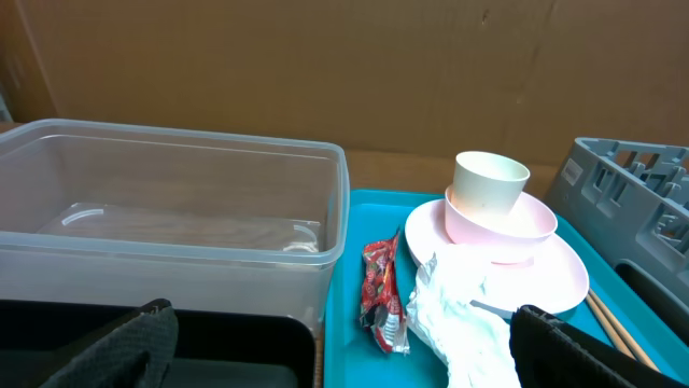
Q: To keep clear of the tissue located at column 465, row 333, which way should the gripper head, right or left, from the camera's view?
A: left
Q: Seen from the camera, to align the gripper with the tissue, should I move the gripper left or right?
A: right
